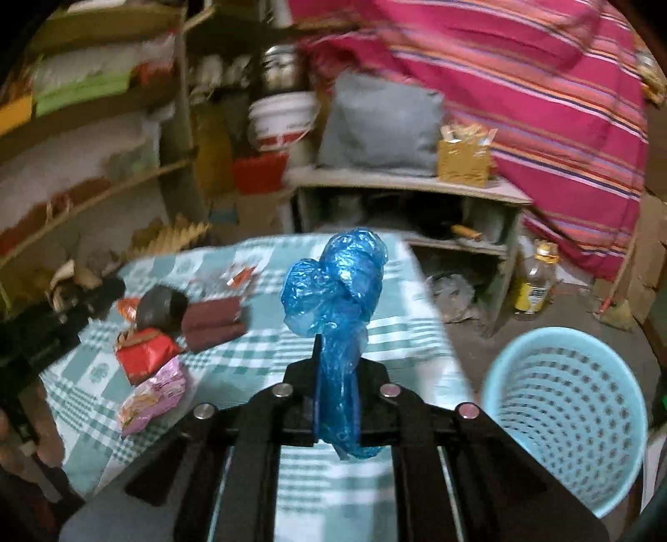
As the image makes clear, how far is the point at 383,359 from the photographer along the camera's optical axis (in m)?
0.266

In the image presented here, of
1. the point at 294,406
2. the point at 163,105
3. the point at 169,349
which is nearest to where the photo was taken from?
the point at 294,406

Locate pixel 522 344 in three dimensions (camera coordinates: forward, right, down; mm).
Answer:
(223, 210, 79)

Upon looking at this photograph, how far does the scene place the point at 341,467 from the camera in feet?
0.549

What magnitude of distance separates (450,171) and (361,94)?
0.396 m

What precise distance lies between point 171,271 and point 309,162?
750mm

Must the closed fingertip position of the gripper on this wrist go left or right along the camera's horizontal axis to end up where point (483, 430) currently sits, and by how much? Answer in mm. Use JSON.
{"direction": "right", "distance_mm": 40}

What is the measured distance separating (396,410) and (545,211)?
4.070 ft

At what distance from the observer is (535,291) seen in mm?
823

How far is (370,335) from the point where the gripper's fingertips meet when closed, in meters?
0.177

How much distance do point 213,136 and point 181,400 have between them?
3.296ft

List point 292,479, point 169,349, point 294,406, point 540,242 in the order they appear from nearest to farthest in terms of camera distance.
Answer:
point 294,406
point 292,479
point 169,349
point 540,242

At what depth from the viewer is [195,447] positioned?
0.047 meters

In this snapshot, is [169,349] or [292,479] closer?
[292,479]

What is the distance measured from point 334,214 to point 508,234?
2.076ft

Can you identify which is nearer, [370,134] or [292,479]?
[292,479]

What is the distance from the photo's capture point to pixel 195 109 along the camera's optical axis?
0.749m

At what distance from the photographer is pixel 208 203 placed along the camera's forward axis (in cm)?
87.2

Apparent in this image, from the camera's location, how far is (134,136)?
664 millimetres

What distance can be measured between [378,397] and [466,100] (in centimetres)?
110.8

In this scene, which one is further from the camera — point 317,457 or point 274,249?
point 274,249

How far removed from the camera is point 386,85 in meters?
0.667

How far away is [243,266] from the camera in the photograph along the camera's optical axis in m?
0.480

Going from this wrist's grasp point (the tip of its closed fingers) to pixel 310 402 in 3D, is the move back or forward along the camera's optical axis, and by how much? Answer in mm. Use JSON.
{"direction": "back", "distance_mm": 58}

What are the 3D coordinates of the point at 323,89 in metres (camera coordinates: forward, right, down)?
(0.972, -0.052, -0.857)

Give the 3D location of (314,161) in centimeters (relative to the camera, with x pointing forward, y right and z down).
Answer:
(102.8, -8.5, -48.2)

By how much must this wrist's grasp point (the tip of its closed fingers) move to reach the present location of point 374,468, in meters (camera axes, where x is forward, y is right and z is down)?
(0.034, 0.032, 0.122)
